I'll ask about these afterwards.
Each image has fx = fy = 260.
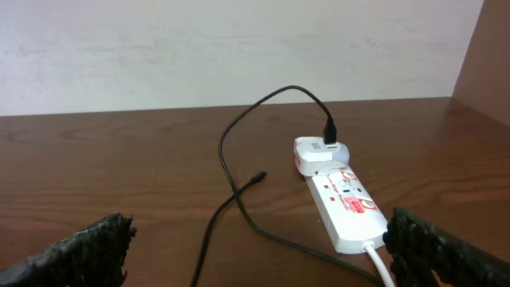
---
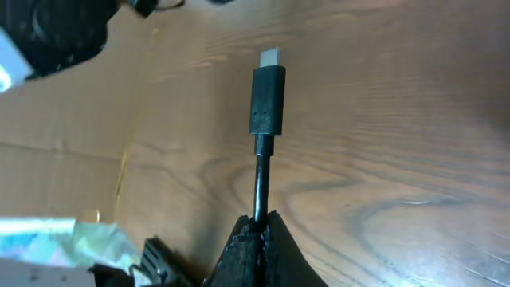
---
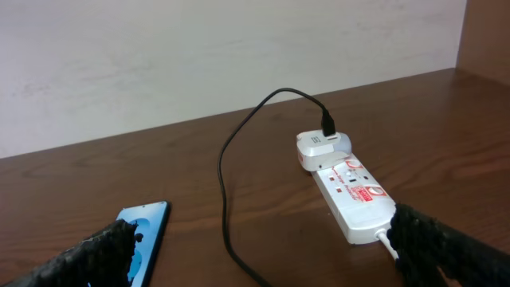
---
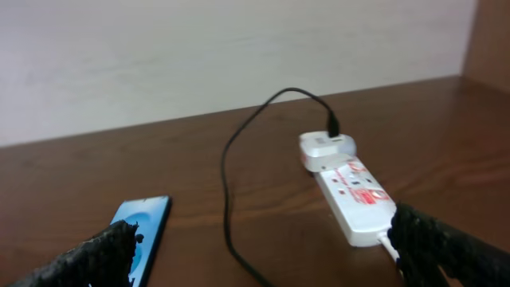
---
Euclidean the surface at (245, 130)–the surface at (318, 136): 7.2 in.
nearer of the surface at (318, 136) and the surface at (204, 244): The surface at (204, 244).
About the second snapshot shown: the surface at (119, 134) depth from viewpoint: 32.7 in.
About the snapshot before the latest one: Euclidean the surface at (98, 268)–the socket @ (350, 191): 11.1 in.
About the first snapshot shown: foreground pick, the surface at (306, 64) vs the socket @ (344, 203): The socket @ (344, 203).
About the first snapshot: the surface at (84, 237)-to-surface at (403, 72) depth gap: 20.8 in.
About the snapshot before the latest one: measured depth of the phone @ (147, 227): 13.0 in.
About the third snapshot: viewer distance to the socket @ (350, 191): 12.1 in.
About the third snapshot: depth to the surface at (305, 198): 13.3 in.
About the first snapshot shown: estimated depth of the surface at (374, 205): 12.1 in.
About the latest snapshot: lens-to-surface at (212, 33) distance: 20.8 in.
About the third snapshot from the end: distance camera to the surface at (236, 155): 15.8 in.
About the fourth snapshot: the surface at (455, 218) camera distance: 11.2 in.
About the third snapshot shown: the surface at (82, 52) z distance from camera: 20.6 in.
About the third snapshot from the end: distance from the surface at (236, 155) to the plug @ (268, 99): 12.2 in.
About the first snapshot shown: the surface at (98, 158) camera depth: 17.6 in.
